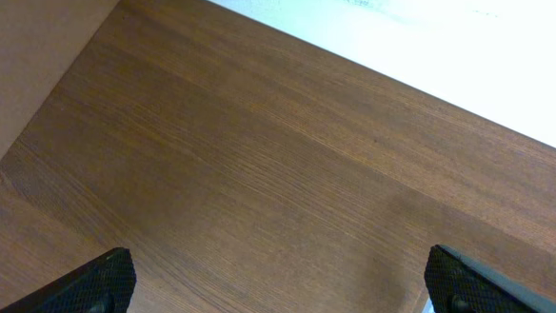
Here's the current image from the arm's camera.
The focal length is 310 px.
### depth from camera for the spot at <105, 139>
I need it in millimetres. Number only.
486

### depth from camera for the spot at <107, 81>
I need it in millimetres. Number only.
513

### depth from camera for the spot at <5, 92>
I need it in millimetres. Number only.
454

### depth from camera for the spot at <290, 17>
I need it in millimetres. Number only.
487

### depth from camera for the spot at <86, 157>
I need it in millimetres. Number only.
479

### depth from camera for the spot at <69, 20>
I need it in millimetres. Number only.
493

